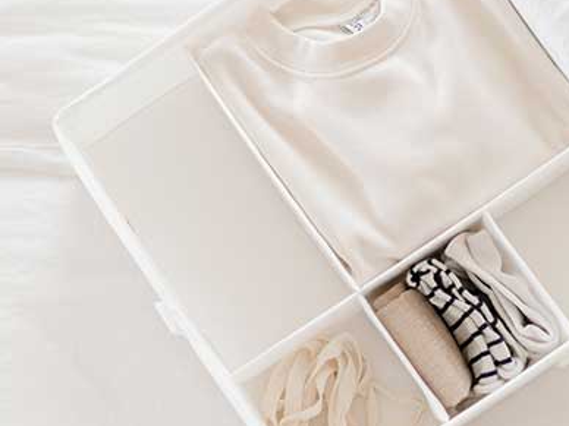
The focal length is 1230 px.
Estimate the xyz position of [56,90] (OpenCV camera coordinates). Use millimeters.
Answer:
(-176, -96, 983)

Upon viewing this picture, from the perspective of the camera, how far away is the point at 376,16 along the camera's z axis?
35.8 inches

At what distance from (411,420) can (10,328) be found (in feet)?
1.04

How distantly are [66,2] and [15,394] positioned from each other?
31 centimetres

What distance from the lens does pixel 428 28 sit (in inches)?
35.6

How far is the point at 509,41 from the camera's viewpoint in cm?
90

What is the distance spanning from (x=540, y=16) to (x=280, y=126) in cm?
21

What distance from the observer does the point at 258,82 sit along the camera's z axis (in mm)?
911

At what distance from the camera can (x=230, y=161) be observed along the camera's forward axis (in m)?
0.95

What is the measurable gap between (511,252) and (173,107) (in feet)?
0.92

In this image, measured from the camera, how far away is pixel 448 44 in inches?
35.2

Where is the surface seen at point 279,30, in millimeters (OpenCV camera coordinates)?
(-3, -135, 915)

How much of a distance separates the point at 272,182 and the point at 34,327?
0.22 m

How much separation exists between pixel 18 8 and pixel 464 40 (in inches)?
14.0

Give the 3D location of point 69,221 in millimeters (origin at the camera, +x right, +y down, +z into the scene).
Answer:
(-167, 7, 981)

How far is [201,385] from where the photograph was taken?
96cm

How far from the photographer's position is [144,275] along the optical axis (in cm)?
95

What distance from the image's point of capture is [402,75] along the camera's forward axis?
2.92ft
